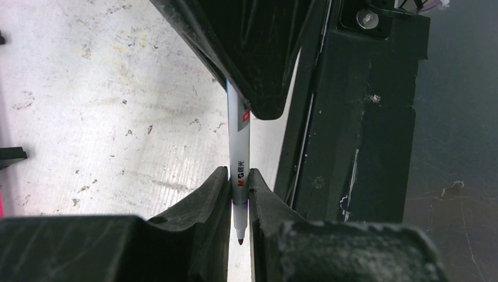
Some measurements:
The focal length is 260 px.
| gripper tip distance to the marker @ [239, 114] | 1.8 inches |
